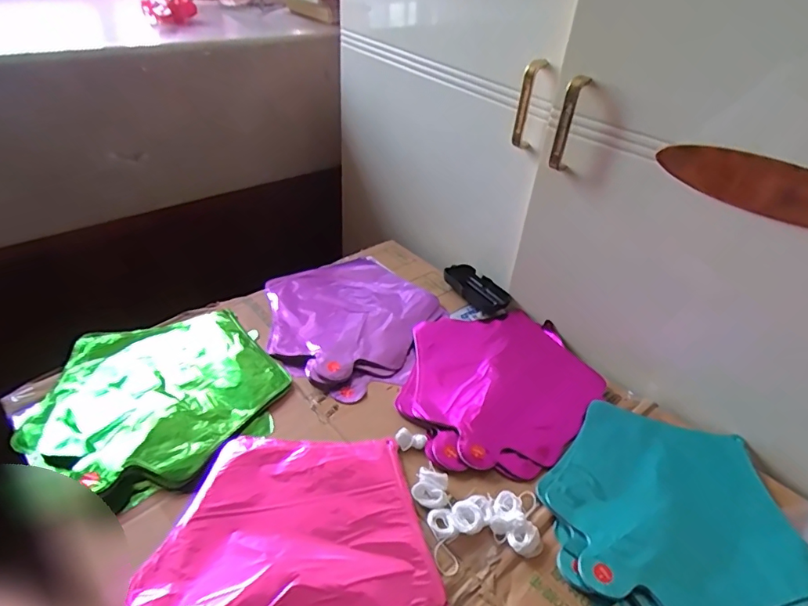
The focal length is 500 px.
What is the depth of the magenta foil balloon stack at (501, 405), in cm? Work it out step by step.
Edges: (397, 395), (604, 395)
Real size ≈ 25.0 cm
Size in the image = 604 - 397 = 207 px
Distance from the camera = focal length × real size / size in the image = 500 × 25.0 / 207 = 60.4 cm
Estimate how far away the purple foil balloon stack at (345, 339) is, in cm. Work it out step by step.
Edges: (267, 282), (412, 367)
Real size ≈ 23.1 cm
Size in the image = √((412 - 267)² + (367 - 282)²) = 168 px
Distance from the camera = focal length × real size / size in the image = 500 × 23.1 / 168 = 68.8 cm
